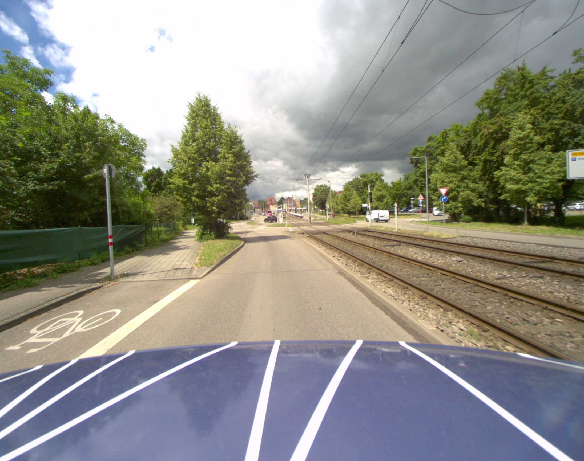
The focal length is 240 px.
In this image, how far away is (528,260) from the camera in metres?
8.11

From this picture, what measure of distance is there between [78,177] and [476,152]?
3721 centimetres

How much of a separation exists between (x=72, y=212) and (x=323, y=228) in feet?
63.0

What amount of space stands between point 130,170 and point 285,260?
1848 centimetres

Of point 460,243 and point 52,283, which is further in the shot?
point 460,243

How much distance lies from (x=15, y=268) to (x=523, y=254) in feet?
48.3

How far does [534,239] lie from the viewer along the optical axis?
12.8 meters

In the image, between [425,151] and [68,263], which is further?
[425,151]

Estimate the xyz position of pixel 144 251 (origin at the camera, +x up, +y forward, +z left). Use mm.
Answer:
(-1055, 11754, 7400)

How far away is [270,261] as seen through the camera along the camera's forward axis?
911 cm

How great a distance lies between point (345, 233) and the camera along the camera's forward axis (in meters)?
19.9

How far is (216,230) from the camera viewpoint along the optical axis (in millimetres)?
15896

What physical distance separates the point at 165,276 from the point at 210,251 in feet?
12.9

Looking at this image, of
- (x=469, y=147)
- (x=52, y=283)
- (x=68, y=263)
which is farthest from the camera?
(x=469, y=147)

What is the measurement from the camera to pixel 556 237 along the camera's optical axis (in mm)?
12636

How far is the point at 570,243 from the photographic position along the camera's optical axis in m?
11.3

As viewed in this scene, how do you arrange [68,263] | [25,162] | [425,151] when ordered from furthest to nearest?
[425,151] → [25,162] → [68,263]

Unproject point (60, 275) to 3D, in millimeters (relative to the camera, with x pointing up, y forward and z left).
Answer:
(-1226, 6306, 6334)

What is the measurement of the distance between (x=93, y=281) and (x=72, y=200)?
5.60 m

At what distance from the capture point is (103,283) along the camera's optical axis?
593 centimetres

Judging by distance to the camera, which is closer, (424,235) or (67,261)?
(67,261)

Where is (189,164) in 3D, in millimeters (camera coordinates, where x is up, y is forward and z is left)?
(3846, 13589, 5978)

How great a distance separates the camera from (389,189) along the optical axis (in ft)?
204
